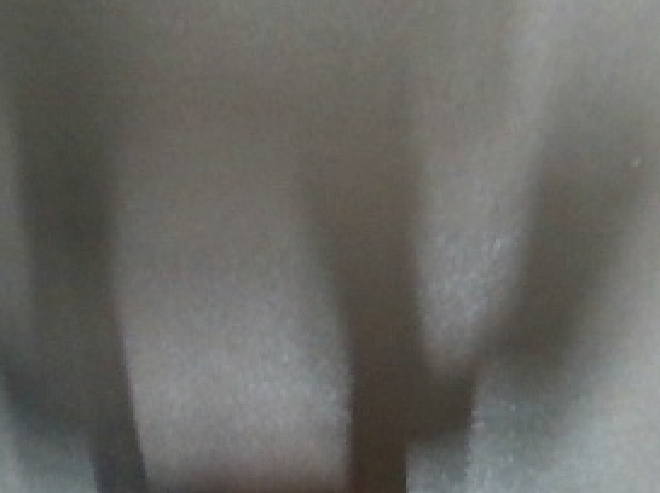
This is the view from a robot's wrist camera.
Question: How distant is the surface at (564, 187) from the surface at (477, 194)?
Answer: About 12 mm.

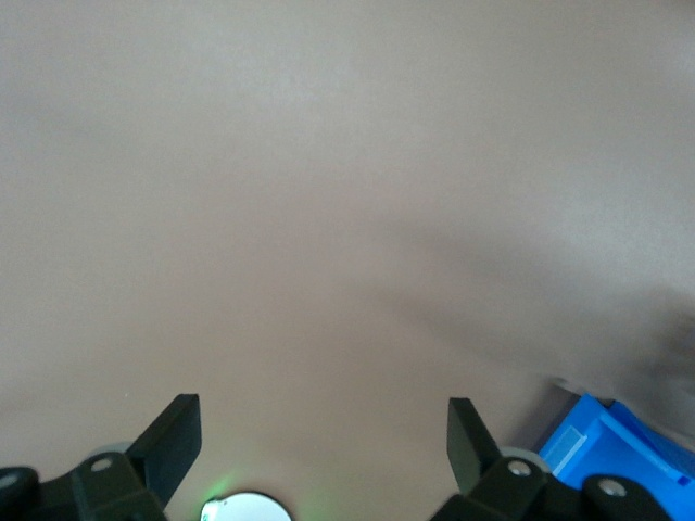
Question: How distant is the surface at (29, 181) from the surface at (553, 315)?
Answer: About 770 mm.

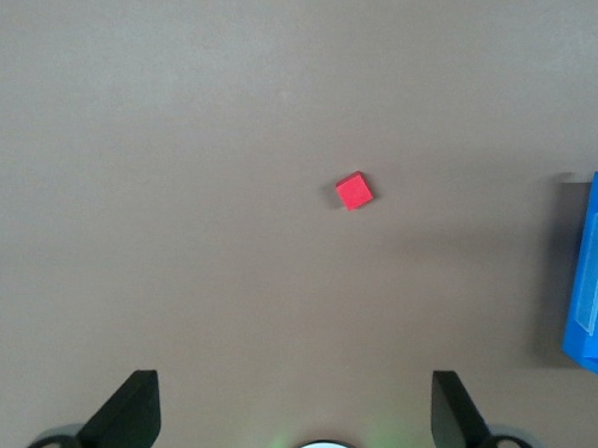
Question: How distant is the surface at (260, 339) from the surface at (556, 249)?
Answer: About 413 mm.

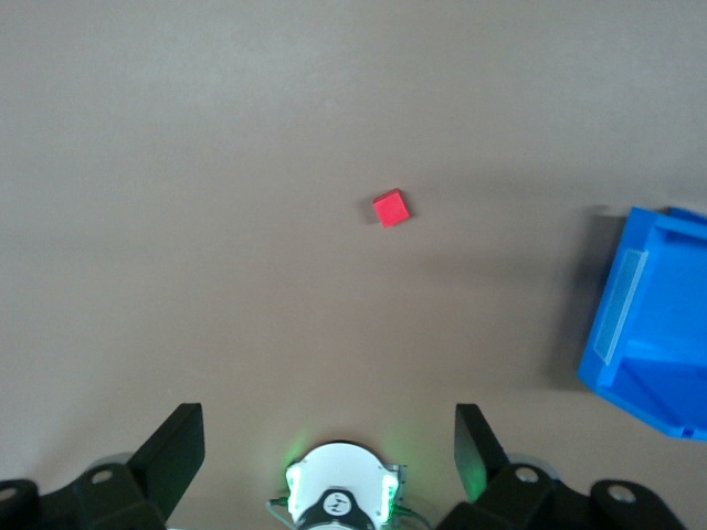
Question: How distant is the surface at (91, 268) from the surface at (581, 69)?
Answer: About 682 mm.

